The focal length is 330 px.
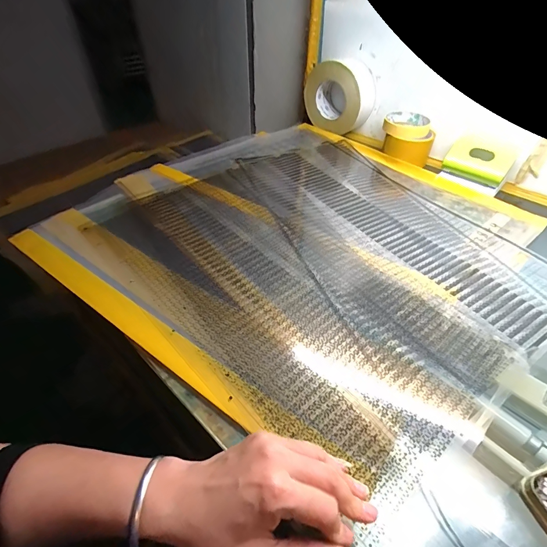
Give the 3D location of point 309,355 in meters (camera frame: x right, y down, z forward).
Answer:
(0.036, 0.081, 0.326)

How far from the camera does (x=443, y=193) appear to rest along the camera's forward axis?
56.1 cm

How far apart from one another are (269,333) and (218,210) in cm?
25.0

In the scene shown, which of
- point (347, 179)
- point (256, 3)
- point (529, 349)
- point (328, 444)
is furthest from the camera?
point (256, 3)

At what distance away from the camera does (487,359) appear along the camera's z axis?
0.32 metres

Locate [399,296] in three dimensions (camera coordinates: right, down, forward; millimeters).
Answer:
(148, 27, 386)

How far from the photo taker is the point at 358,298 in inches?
15.12

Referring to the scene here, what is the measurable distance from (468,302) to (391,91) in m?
0.50

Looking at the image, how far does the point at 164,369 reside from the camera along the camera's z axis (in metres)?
0.34

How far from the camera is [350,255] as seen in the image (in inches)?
17.33

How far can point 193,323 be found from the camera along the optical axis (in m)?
0.36

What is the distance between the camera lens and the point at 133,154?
1.14m

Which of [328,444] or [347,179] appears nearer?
[328,444]

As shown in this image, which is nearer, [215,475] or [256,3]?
[215,475]

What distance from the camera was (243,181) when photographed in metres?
0.58

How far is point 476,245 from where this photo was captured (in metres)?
0.46

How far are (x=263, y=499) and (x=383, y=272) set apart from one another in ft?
0.98

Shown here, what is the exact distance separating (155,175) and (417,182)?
0.47 m

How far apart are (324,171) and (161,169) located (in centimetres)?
30.1

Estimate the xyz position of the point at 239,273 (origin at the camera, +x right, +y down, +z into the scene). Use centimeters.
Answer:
(-4.3, 0.0, 41.3)

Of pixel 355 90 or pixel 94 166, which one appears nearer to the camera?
pixel 355 90

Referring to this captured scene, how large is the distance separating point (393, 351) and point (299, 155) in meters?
0.46

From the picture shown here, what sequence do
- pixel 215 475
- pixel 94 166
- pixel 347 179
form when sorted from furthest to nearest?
pixel 94 166 > pixel 347 179 > pixel 215 475
